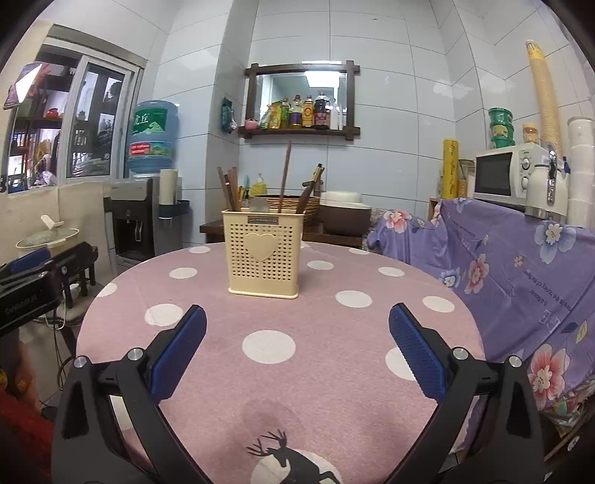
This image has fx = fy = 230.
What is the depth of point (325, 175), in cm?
139.0
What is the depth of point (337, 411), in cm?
17.4
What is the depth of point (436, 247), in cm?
91.4
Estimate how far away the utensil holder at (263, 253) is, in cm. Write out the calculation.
Real size ≈ 13.3 cm
Opposite edges: (226, 253), (300, 254)
Size in the image = √((300 − 226)² + (254 − 253)²) = 74 px
Distance = focal length × real size / size in the image = 230 × 13.3 / 74 = 41.3 cm
